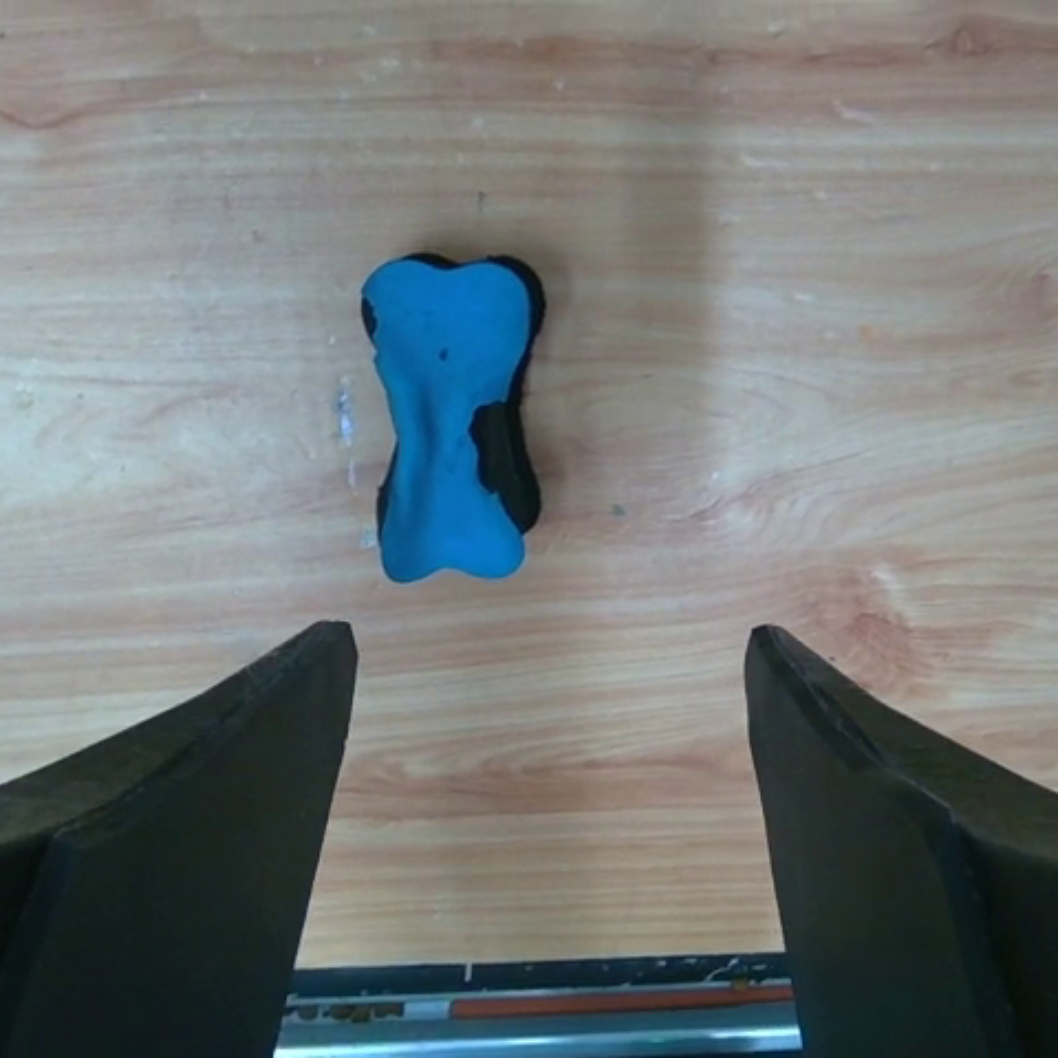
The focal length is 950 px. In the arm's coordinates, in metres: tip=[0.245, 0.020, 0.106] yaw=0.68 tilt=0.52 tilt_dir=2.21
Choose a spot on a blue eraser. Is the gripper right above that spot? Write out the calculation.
Blue eraser: pixel (448, 314)
Going straight down, the gripper lands at: (556, 472)
Gap right in the image ≈ -0.023 m
Gap up in the image ≈ 0.042 m
Image right, in the arm's axes = (cos(yaw), sin(yaw)) = (cos(0.68), sin(0.68)) = (0.778, 0.629)
Image up, in the arm's axes = (-sin(yaw), cos(yaw)) = (-0.629, 0.778)
Move = gap right * image right + gap up * image up = -0.023 * (0.778, 0.629) + 0.042 * (-0.629, 0.778) = (-0.044, 0.018) m
Target = tip + move = (0.245, 0.020) + (-0.044, 0.018) = (0.201, 0.038) m
Distance to move = sqrt((-0.044)^2 + 0.018^2) = 0.048 m
Lined up (within 0.02 m)? 0.048 >= 0.02, so no
